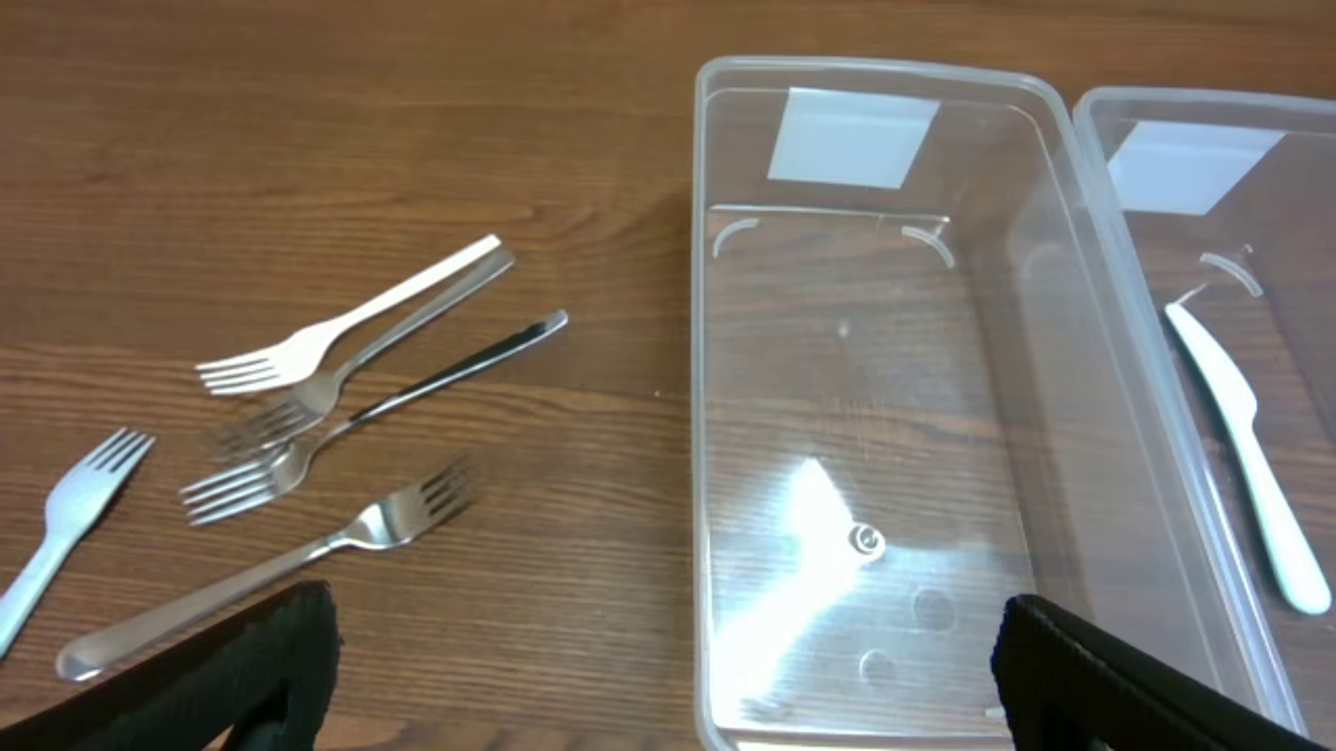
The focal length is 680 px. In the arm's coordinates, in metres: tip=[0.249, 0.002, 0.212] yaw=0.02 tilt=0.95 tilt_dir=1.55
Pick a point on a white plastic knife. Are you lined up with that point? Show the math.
White plastic knife: pixel (1305, 591)
Spot straight below the gripper: (634, 698)
Offset right in the image: about 0.316 m
Offset up in the image: about 0.050 m
Image right, in the arm's axes = (cos(yaw), sin(yaw)) = (cos(0.02), sin(0.02)) = (1.000, 0.020)
Image up, in the arm's axes = (-sin(yaw), cos(yaw)) = (-0.020, 1.000)
Move = offset right * image right + offset up * image up = 0.316 * (1.000, 0.020) + 0.050 * (-0.020, 1.000) = (0.315, 0.056) m
Goal = tip + move = (0.249, 0.002) + (0.315, 0.056) = (0.564, 0.058) m
Distance to move = sqrt(0.315^2 + 0.056^2) = 0.320 m
Lined up (within 0.02 m)? 0.320 >= 0.02, so no
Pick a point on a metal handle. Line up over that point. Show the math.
Metal handle: pixel (109, 645)
Spot straight below the gripper: (634, 698)
Offset right in the image: about -0.226 m
Offset up in the image: about 0.017 m
Image right, in the arm's axes = (cos(yaw), sin(yaw)) = (cos(0.02), sin(0.02)) = (1.000, 0.020)
Image up, in the arm's axes = (-sin(yaw), cos(yaw)) = (-0.020, 1.000)
Move = offset right * image right + offset up * image up = -0.226 * (1.000, 0.020) + 0.017 * (-0.020, 1.000) = (-0.226, 0.012) m
Goal = tip + move = (0.249, 0.002) + (-0.226, 0.012) = (0.023, 0.014) m
Distance to move = sqrt((-0.226)^2 + 0.012^2) = 0.226 m
Lined up to begin with (within 0.02 m)? 0.226 >= 0.02, so no
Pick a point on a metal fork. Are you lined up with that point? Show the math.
Metal fork: pixel (433, 499)
Spot straight below the gripper: (634, 698)
Offset right in the image: about -0.099 m
Offset up in the image: about 0.085 m
Image right, in the arm's axes = (cos(yaw), sin(yaw)) = (cos(0.02), sin(0.02)) = (1.000, 0.020)
Image up, in the arm's axes = (-sin(yaw), cos(yaw)) = (-0.020, 1.000)
Move = offset right * image right + offset up * image up = -0.099 * (1.000, 0.020) + 0.085 * (-0.020, 1.000) = (-0.101, 0.083) m
Goal = tip + move = (0.249, 0.002) + (-0.101, 0.083) = (0.148, 0.085) m
Distance to move = sqrt((-0.101)^2 + 0.083^2) = 0.131 m
Lined up (within 0.02 m)? 0.131 >= 0.02, so no
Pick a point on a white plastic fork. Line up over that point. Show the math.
White plastic fork: pixel (276, 366)
Spot straight below the gripper: (634, 698)
Offset right in the image: about -0.191 m
Offset up in the image: about 0.153 m
Image right, in the arm's axes = (cos(yaw), sin(yaw)) = (cos(0.02), sin(0.02)) = (1.000, 0.020)
Image up, in the arm's axes = (-sin(yaw), cos(yaw)) = (-0.020, 1.000)
Move = offset right * image right + offset up * image up = -0.191 * (1.000, 0.020) + 0.153 * (-0.020, 1.000) = (-0.194, 0.149) m
Goal = tip + move = (0.249, 0.002) + (-0.194, 0.149) = (0.055, 0.151) m
Distance to move = sqrt((-0.194)^2 + 0.149^2) = 0.245 m
Lined up to begin with (within 0.02 m)? 0.245 >= 0.02, so no
